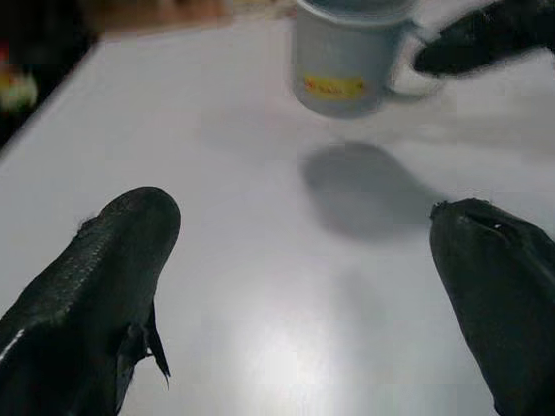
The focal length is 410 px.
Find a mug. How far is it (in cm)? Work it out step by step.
Location: (355, 51)
Endpoints: (294, 40), (424, 34)
Size in the image = √((424 - 294)² + (40 - 34)²) = 130 px
Actual size ≈ 8.1 cm
Depth = focal length · actual size / size in the image = 410 · 8.1 / 130 = 25.5 cm
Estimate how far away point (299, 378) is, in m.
0.188
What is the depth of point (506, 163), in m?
0.286
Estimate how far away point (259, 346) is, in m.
0.201
